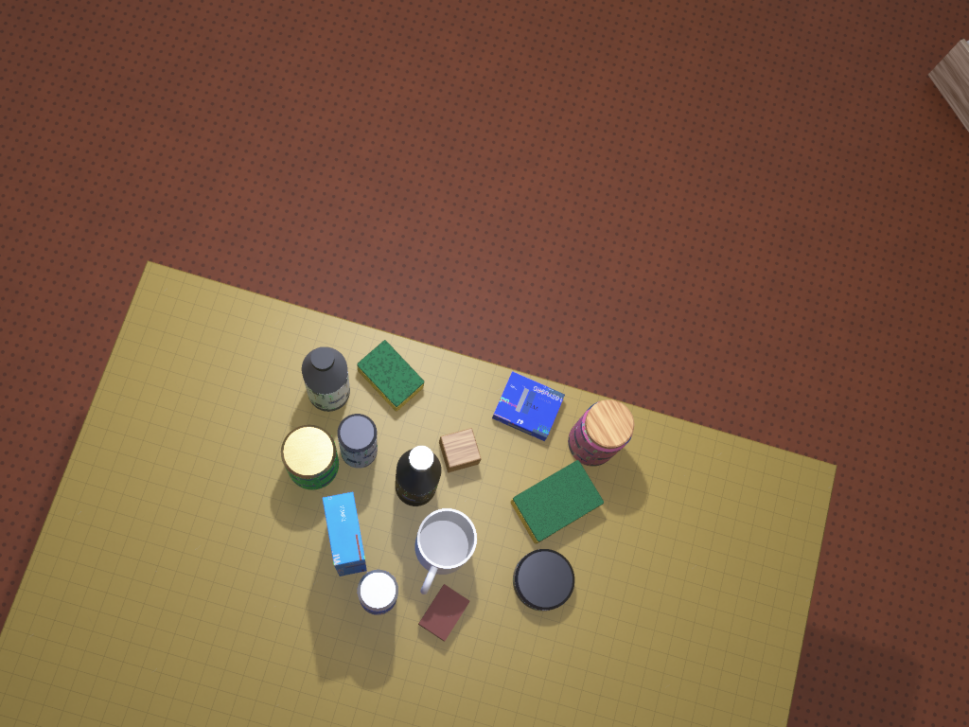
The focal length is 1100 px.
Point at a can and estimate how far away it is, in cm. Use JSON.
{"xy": [358, 440], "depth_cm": 146.5}
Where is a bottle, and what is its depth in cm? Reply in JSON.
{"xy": [326, 379], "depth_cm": 146.6}
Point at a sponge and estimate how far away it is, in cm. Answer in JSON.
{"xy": [556, 502], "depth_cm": 156.5}
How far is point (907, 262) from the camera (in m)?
2.479
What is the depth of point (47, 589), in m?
1.509
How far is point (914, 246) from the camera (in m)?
2.490
